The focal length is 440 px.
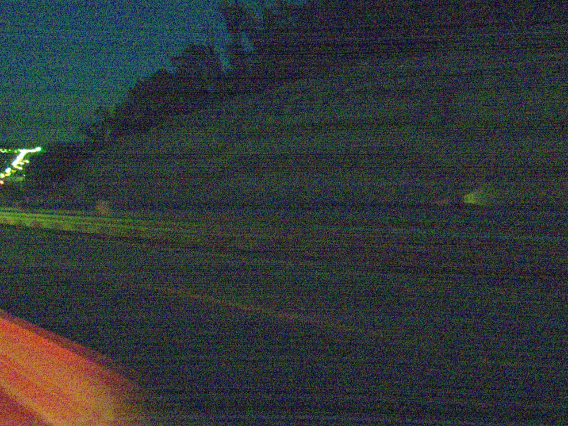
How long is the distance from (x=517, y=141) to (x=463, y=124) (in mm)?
5189

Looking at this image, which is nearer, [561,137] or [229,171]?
[561,137]

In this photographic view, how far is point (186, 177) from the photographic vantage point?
7125 cm

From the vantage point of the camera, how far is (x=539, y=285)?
298 inches

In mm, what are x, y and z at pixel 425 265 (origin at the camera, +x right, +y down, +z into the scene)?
(2876, 1037, 9492)

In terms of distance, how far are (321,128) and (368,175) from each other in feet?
30.3

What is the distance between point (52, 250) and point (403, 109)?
4554 cm

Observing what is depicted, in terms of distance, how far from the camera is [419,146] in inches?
1949

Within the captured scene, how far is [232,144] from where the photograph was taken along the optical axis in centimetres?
6573

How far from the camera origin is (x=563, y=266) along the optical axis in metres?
8.07

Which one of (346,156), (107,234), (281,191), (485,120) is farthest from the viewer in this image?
(281,191)

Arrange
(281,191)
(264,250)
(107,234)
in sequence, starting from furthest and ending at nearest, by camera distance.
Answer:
(281,191), (107,234), (264,250)

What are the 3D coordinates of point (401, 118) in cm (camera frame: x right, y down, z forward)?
(1307, -1041, 5098)

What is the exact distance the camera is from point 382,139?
5198 cm

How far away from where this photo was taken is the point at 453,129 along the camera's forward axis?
47.8 m

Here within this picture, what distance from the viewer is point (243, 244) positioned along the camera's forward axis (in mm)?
12448

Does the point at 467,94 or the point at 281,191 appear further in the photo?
the point at 281,191

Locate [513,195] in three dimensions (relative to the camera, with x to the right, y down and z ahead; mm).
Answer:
(21561, -1669, 44123)

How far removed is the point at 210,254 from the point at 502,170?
41.0 metres

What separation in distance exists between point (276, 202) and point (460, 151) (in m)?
23.6

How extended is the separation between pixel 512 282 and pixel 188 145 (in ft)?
223

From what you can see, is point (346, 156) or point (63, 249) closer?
point (63, 249)

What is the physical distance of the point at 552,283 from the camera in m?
7.68
